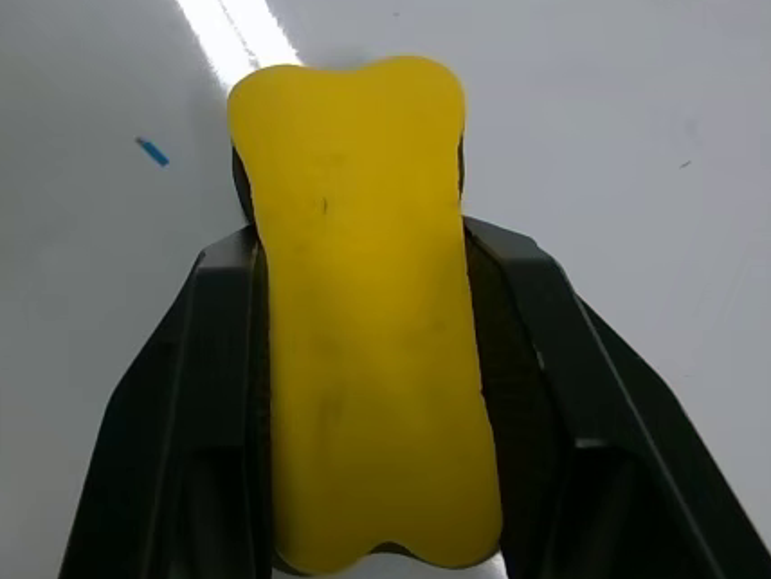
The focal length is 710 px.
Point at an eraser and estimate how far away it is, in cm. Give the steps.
Position in the image: (361, 314)
Edges: (343, 70), (385, 545)
Size in the image = sqrt((385 - 343)^2 + (545 - 70)^2) = 477 px
Actual size ≈ 5.8 cm
Depth = focal length * actual size / size in the image = 710 * 5.8 / 477 = 8.6 cm
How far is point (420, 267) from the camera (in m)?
0.085
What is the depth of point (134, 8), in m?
0.130
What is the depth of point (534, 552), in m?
0.067
